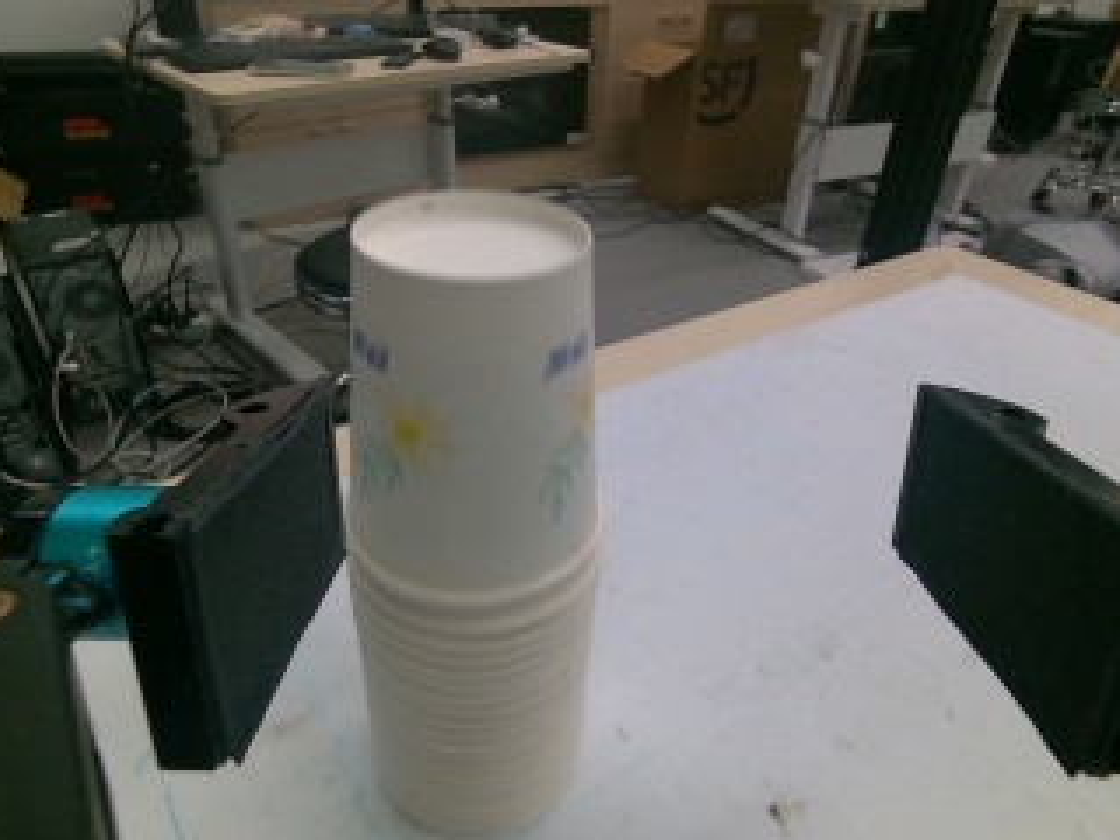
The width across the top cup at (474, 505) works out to 5 centimetres.
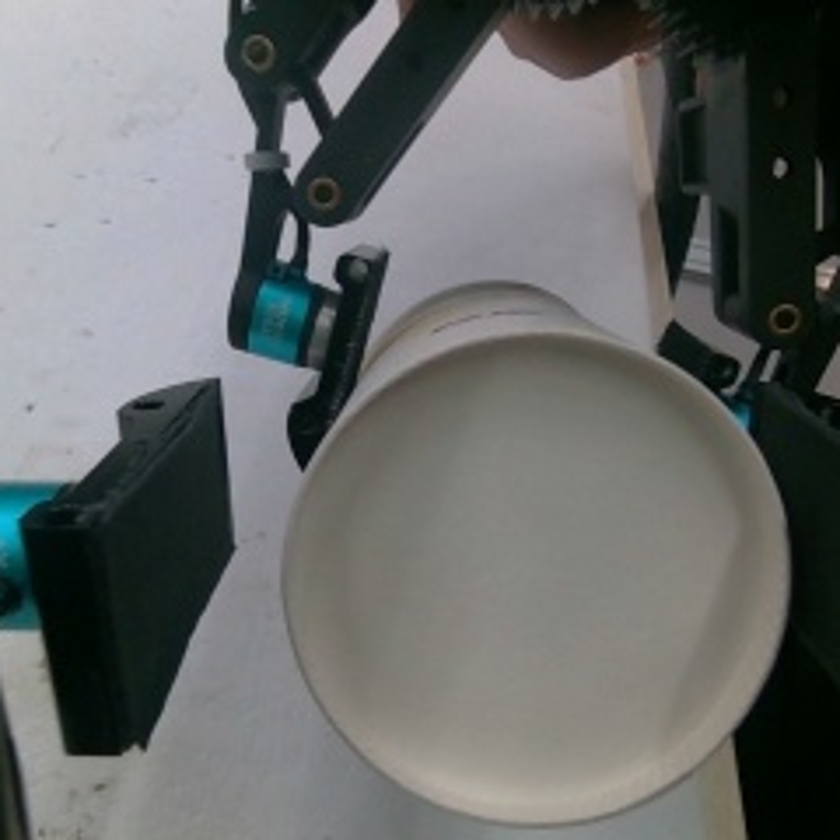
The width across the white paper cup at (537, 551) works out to 5 centimetres.
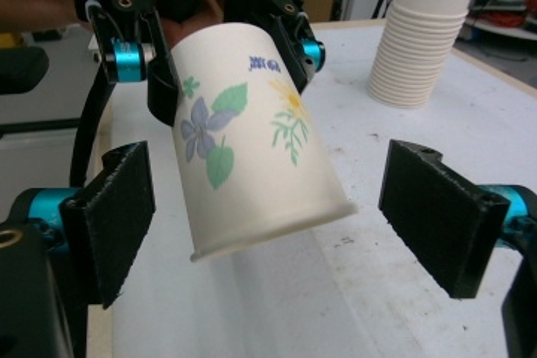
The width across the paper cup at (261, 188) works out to 5 centimetres.
